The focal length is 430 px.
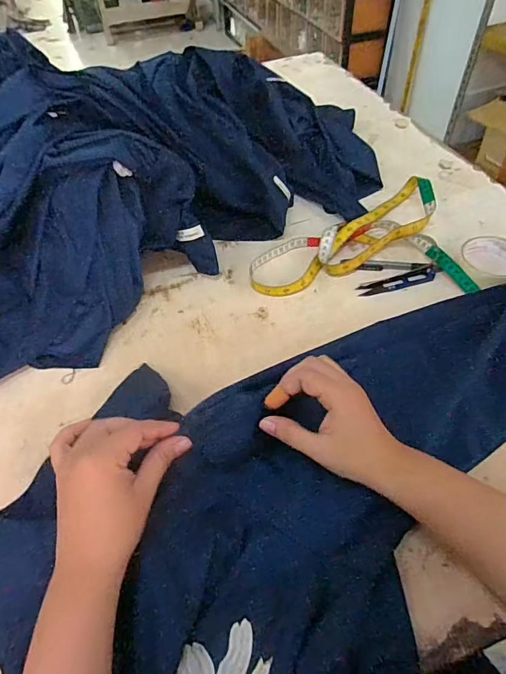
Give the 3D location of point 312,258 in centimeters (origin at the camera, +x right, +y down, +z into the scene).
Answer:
(8.2, -10.8, 60.0)

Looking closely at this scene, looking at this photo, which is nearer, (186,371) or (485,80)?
(186,371)

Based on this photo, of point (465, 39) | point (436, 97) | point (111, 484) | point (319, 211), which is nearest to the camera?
point (111, 484)

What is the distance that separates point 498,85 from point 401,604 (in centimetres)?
180.9

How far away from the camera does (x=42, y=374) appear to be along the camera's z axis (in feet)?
1.693

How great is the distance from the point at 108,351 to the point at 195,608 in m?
0.309

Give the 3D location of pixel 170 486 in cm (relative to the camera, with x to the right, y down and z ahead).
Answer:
(-6.8, 12.3, 35.9)

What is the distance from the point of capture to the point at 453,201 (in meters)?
0.689

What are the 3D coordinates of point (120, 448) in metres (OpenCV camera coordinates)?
(-0.093, 0.078, 0.302)

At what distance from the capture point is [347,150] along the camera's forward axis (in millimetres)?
752

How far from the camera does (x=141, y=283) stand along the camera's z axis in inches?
22.68

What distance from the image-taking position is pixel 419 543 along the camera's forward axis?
1.232 feet

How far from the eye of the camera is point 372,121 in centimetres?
84.4

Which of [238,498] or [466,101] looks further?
[466,101]

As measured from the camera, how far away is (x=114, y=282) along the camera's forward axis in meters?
0.557

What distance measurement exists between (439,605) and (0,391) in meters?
0.493

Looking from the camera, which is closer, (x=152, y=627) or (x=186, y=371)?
(x=152, y=627)

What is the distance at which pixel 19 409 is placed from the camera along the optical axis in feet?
1.591

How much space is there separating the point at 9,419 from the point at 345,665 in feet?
1.310

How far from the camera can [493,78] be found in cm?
155.3

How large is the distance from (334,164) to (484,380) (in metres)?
0.445

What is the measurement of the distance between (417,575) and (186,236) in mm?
445

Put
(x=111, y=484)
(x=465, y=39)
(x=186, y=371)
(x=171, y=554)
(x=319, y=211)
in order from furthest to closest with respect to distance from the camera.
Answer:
(x=465, y=39) > (x=319, y=211) > (x=186, y=371) > (x=171, y=554) > (x=111, y=484)
